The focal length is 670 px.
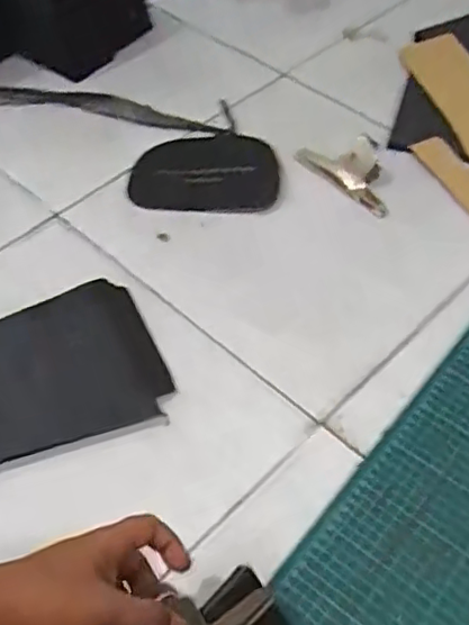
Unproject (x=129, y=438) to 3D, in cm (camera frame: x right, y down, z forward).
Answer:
(-9.6, 11.7, 60.4)

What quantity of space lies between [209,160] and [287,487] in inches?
17.23

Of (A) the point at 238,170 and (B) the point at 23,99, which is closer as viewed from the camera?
(A) the point at 238,170

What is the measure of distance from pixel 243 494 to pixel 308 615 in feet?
0.365

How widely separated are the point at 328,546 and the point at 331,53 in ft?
2.455

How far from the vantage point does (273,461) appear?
22.93 inches

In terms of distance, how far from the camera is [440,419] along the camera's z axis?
2.002ft

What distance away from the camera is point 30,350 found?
0.653m

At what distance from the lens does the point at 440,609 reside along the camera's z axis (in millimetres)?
504

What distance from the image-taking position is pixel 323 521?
0.547 meters

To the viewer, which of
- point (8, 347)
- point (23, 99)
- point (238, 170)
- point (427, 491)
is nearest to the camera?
point (427, 491)

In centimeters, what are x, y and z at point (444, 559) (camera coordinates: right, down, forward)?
(17.0, 20.0, 53.0)

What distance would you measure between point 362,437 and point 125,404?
0.222 meters

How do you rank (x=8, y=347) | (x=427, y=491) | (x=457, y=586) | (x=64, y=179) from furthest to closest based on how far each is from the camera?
(x=64, y=179) → (x=8, y=347) → (x=427, y=491) → (x=457, y=586)

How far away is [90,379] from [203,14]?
70.5cm

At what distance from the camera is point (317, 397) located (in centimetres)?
64.6

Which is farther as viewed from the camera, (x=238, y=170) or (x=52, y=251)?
(x=238, y=170)

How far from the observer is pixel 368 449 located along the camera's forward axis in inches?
23.40

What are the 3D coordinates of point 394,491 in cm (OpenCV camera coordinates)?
(13.7, 15.5, 56.7)

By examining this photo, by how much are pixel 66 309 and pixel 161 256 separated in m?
0.126

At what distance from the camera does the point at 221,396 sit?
0.631m

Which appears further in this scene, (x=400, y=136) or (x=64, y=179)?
(x=64, y=179)

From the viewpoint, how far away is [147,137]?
92.8 centimetres
